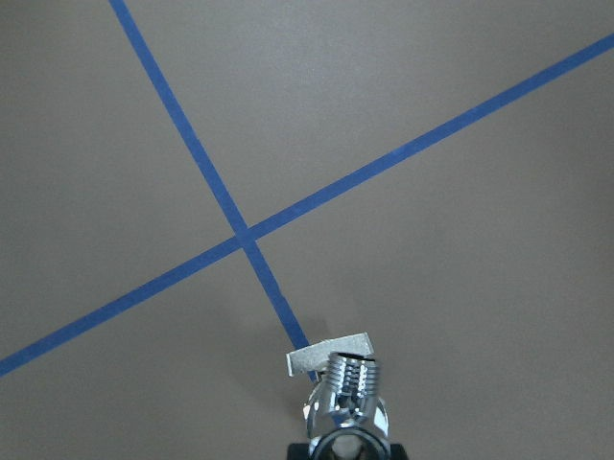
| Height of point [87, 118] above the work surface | 0.0 cm. |
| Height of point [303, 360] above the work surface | 5.0 cm. |
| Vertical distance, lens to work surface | 30.7 cm. |
